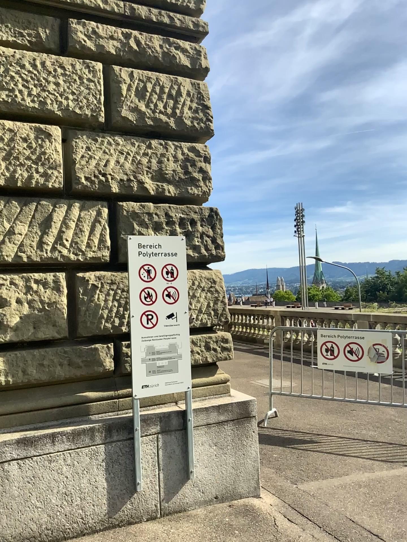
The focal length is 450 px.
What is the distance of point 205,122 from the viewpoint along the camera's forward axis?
3.59 meters

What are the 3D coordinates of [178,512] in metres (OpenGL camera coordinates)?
(-0.17, -1.73, -3.16)

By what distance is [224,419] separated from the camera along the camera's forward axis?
3350 millimetres

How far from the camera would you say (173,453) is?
3.13m

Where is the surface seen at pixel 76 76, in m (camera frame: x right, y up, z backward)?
(-0.90, 1.34, -3.21)

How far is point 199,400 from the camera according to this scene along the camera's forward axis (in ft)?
11.1

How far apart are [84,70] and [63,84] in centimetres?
20

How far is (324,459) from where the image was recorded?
4105 millimetres

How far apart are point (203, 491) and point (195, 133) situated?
106 inches

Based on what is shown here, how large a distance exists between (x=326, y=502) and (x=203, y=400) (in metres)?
1.16

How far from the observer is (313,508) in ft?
10.6

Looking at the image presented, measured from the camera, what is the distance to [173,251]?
320cm

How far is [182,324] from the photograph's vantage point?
3186mm

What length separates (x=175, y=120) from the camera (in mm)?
3502

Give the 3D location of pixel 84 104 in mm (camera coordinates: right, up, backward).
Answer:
(-842, 1154, -3234)
